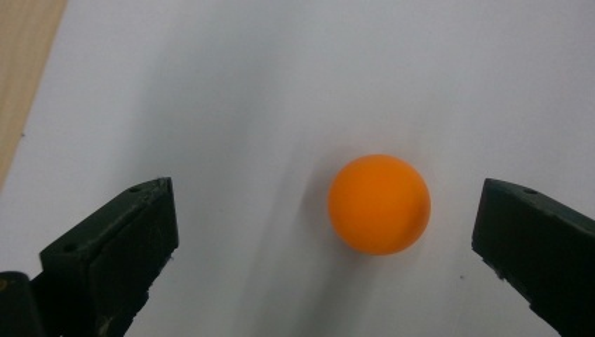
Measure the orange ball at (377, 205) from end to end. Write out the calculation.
Real span ≈ 3.9 cm
Edges: (327, 205), (430, 205)
Apparent span = 430 - 327 = 103 px
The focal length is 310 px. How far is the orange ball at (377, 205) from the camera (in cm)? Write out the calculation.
Depth = focal length · real span / apparent span = 310 · 3.9 / 103 = 11.7 cm
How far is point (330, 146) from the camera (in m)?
0.152
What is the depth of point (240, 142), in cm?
15.8
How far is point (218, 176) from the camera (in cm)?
15.9
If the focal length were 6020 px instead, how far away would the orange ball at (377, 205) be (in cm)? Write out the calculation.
Depth = focal length · real span / apparent span = 6020 · 3.9 / 103 = 227.9 cm
